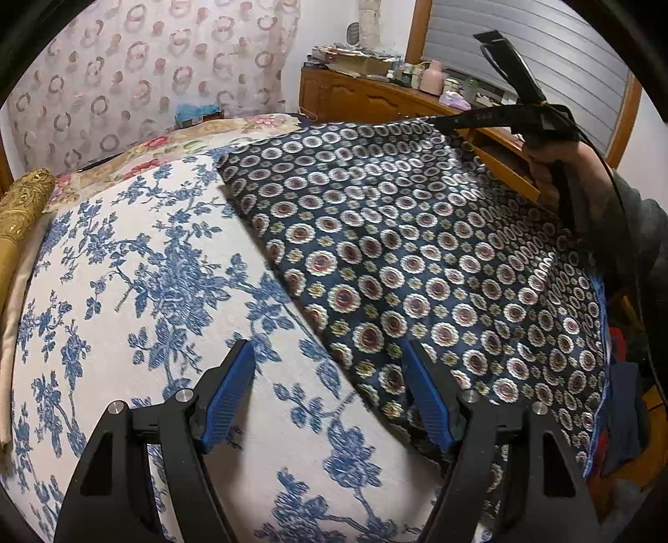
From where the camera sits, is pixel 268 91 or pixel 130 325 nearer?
pixel 130 325

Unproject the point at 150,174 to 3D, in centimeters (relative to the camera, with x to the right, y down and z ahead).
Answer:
(-18.9, -11.6, 21.3)

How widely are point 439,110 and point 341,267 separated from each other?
1.26m

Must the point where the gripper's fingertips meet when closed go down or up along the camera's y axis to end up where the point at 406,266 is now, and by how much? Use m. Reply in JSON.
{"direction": "up", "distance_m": 0.044}

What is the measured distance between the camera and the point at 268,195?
17.0 cm

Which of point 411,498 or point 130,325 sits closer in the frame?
point 411,498

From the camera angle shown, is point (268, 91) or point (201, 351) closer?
point (201, 351)

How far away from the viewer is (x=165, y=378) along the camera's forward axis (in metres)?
0.10

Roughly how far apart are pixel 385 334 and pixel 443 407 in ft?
0.20

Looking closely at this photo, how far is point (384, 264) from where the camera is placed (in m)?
0.15

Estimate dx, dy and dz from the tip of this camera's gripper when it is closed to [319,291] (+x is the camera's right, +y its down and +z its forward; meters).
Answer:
(-0.004, -0.030, 0.007)

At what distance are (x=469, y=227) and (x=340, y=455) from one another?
0.580ft

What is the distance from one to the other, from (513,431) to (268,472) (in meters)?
0.10

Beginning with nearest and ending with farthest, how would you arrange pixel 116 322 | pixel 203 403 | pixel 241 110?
pixel 203 403 → pixel 116 322 → pixel 241 110

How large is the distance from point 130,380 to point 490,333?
0.20m

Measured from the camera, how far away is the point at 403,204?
0.606ft

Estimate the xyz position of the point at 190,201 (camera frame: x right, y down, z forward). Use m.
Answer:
(-0.116, -0.069, 0.189)

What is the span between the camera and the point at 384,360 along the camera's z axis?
119 millimetres

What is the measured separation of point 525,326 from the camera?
130mm

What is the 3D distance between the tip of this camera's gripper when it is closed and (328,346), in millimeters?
6

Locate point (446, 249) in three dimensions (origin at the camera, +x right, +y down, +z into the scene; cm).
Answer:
(8.1, -2.2, 16.3)

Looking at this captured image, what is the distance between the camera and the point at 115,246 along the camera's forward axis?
151 millimetres

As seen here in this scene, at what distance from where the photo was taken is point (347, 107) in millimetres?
1397

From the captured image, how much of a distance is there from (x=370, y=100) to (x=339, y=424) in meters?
1.61

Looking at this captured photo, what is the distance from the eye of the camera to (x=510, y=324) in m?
0.13

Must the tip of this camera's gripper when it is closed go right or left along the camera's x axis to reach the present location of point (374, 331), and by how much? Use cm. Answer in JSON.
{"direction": "right", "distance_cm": 2.4}

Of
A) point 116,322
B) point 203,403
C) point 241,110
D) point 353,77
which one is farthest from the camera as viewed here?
point 241,110
